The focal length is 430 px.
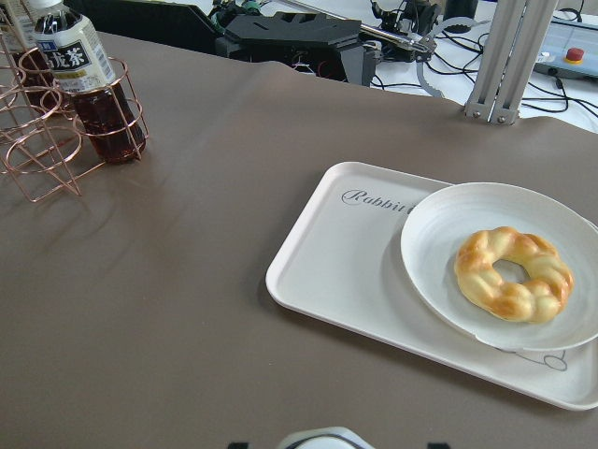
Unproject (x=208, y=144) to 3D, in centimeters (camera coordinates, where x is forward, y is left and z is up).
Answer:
(59.9, 12.7, 10.9)

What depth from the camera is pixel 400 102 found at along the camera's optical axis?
64.5cm

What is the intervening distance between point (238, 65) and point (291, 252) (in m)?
0.426

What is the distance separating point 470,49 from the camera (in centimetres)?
96.6

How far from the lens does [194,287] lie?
437 millimetres

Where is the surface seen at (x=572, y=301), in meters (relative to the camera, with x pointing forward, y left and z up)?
(0.399, -0.252, -0.073)

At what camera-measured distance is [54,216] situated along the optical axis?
51.7 cm

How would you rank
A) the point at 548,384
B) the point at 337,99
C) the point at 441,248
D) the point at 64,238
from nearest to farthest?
1. the point at 548,384
2. the point at 441,248
3. the point at 64,238
4. the point at 337,99

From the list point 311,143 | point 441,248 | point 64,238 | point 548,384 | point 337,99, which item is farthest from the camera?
point 337,99

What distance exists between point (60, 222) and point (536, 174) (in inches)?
22.64

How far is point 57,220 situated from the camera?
1.680 ft

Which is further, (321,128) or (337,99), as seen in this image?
(337,99)

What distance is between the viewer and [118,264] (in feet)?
1.518

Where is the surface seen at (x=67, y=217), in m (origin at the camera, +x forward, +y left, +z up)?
(0.515, 0.277, 0.007)

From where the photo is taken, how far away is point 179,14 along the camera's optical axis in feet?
2.728

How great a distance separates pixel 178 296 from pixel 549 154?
1.582ft

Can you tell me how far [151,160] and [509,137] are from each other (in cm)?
47.9

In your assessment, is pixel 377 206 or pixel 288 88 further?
pixel 288 88

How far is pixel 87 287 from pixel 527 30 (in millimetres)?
569

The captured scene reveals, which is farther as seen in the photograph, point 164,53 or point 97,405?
point 164,53

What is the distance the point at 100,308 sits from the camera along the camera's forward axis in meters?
0.426

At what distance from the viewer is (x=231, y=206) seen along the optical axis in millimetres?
514

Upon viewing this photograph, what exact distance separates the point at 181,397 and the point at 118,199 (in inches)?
10.72
